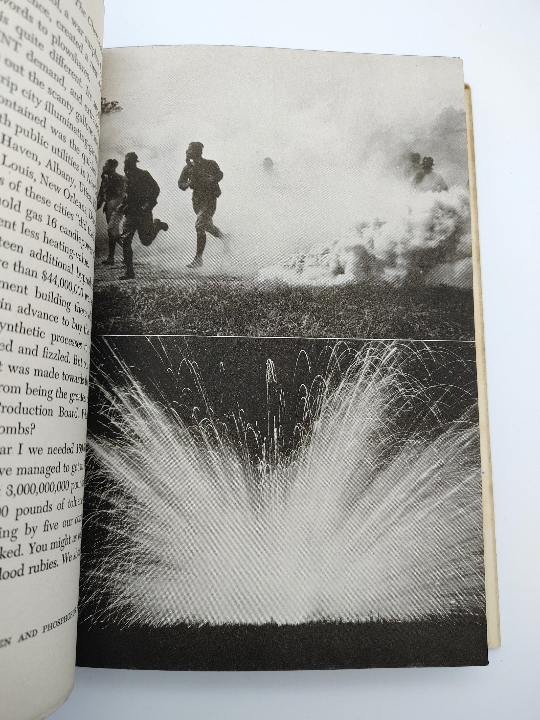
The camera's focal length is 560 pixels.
**Question:** Could a parallel gripper set to 0.23 meters close around the book page located at <284, 366>?
**Answer:** Yes.

**Question:** how long is the thing, the book page located at <284, 366>
**Answer:** 0.208 meters.

**Question:** From the camera, how far is the book page located at <284, 366>?
**Answer:** 0.188 meters.

